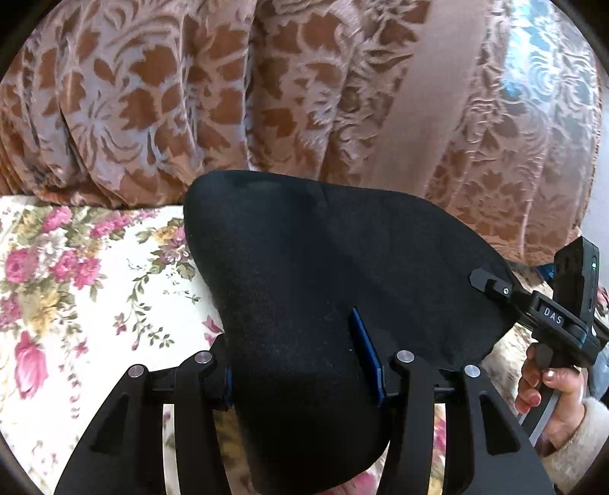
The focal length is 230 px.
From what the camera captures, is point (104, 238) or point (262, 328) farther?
point (104, 238)

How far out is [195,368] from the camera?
2.77 inches

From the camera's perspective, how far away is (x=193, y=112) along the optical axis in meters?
0.205

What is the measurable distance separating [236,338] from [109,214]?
0.900 ft

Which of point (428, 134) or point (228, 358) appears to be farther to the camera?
point (428, 134)

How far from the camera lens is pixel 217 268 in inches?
4.94

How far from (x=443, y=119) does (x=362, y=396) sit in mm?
321

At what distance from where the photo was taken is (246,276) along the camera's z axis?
11.7 cm

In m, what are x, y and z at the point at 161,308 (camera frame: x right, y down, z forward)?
(-0.116, 0.044, 0.162)

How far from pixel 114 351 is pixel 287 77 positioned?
297 mm

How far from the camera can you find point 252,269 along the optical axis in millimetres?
120

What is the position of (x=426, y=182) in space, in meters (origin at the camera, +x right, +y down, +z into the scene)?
(0.183, -0.110, 0.311)

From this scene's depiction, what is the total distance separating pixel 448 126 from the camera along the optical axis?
237 millimetres

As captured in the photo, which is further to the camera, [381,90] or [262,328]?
[381,90]

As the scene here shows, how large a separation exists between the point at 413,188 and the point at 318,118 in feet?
0.608

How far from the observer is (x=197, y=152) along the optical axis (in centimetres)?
24.9

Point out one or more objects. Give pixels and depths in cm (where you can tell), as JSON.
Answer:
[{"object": "black pants", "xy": [324, 289]}, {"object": "floral bed cover", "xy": [76, 305]}, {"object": "brown floral curtain", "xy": [267, 95], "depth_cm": 22.2}]

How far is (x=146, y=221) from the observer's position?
236mm
